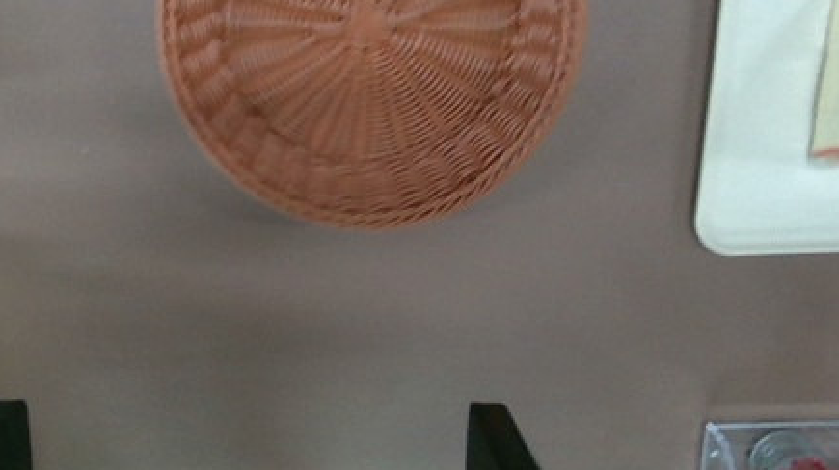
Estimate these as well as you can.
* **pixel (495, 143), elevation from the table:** 1.6 in
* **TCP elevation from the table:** 17.3 in
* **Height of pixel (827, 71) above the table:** 0.0 in
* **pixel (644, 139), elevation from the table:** 0.0 in
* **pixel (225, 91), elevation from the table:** 0.9 in
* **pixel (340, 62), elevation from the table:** 0.6 in
